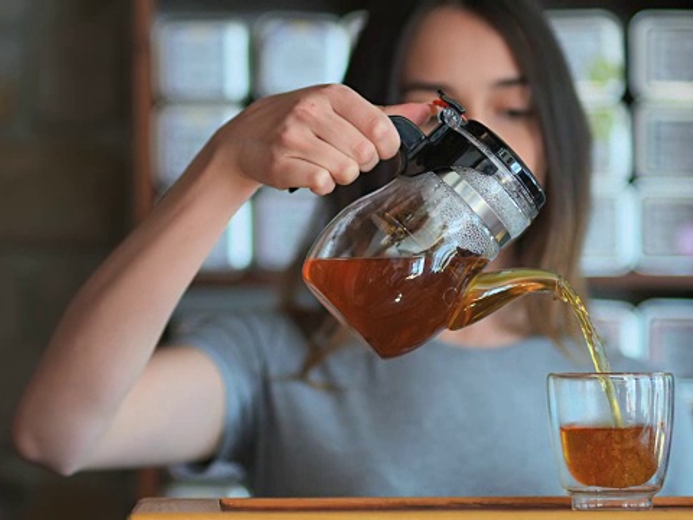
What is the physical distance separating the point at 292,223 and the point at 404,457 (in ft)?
2.38

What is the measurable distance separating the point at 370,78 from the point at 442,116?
67cm

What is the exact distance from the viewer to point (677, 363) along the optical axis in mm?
2218

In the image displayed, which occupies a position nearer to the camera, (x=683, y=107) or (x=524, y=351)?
(x=524, y=351)

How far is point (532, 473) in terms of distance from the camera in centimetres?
149

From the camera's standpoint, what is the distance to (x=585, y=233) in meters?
1.60

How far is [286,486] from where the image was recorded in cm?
155

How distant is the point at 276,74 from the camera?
2.14 meters

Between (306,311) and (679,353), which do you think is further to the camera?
(679,353)

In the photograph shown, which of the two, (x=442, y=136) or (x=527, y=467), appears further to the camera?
(x=527, y=467)

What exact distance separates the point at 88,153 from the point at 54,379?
1.39 m

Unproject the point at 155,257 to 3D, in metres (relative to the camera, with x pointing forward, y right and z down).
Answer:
(1.08, -0.17, 0.00)

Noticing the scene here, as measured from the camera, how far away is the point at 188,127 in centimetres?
215

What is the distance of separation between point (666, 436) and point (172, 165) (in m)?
1.39

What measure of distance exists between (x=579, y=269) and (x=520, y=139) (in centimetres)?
22

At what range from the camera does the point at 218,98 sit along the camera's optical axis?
2137 millimetres

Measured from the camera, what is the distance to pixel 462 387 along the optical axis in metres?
1.57

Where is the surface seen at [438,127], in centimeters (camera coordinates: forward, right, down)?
(89, 7, -10)

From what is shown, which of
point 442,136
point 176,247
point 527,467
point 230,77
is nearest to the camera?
point 442,136

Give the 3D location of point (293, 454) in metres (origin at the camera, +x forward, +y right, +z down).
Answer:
(1.53, -0.07, 0.24)

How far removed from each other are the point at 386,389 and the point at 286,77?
0.77 metres

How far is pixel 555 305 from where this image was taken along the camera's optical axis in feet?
5.38

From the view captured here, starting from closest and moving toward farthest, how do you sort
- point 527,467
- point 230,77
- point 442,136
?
point 442,136, point 527,467, point 230,77
